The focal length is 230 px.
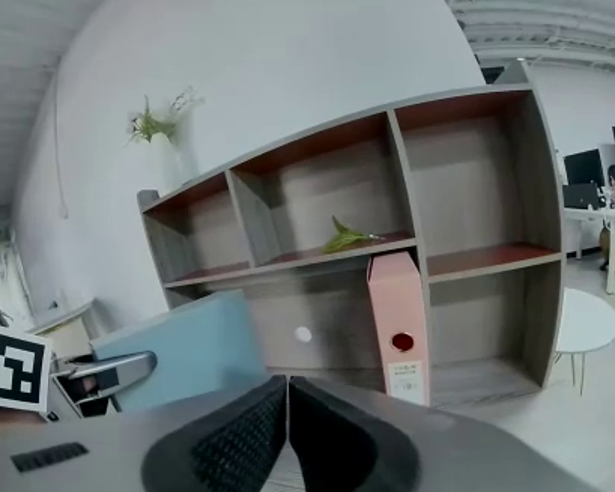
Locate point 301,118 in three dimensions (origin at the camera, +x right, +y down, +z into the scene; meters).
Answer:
(-0.012, -0.298, 0.499)

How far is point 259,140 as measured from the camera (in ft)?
1.77

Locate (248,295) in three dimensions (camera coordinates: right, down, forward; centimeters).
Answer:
(-16.5, 13.9, 61.3)

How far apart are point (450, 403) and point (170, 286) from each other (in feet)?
2.32

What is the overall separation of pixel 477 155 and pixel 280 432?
546mm

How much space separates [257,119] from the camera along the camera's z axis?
1.744ft

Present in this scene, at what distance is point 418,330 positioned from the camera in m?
0.24

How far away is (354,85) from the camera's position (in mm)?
451

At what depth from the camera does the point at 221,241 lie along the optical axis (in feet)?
2.02

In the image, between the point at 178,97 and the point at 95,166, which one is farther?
the point at 95,166

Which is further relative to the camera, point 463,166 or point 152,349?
point 463,166

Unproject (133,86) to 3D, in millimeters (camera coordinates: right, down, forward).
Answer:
(-651, -634, 648)

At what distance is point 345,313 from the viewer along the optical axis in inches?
21.18

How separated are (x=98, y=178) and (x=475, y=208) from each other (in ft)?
4.49

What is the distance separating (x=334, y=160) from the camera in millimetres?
488

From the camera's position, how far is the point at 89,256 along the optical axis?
3.069ft

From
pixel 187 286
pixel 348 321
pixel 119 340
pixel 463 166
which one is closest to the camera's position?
pixel 119 340

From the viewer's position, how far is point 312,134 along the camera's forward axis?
0.37 m

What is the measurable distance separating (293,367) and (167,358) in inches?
18.30

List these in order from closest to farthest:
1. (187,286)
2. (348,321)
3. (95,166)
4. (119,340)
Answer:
(119,340) < (348,321) < (187,286) < (95,166)

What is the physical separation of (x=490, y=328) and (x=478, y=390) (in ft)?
0.48

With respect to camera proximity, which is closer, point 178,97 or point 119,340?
point 119,340

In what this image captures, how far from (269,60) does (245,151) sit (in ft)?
0.80
